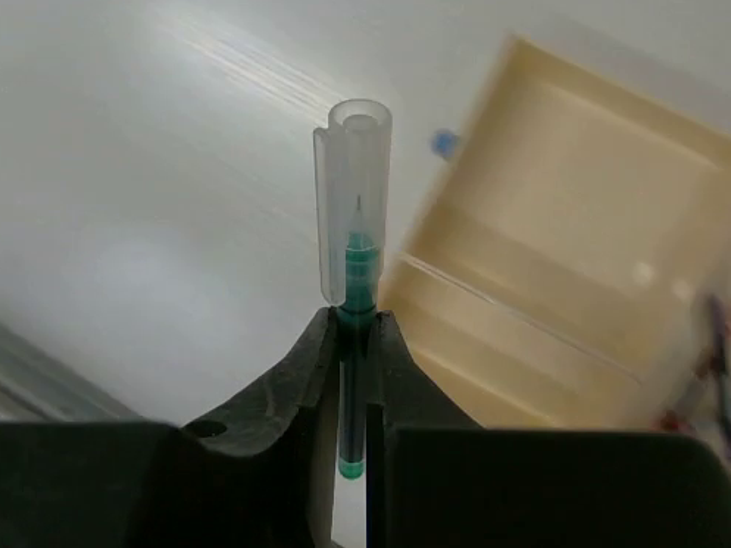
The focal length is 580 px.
| the point at [539, 272] camera depth | 412 mm. |
| range to the point at [652, 517] | 31 mm. |
| distance camera to the point at [252, 41] | 425 mm. |
| range the point at [642, 347] to the point at [625, 259] | 64 mm. |
| real distance the point at [652, 517] to the point at [592, 132] | 402 mm. |
| the point at [490, 282] observed depth | 419 mm. |
| the point at [625, 259] distance from viewpoint | 399 mm. |
| range to the point at [642, 347] | 406 mm. |
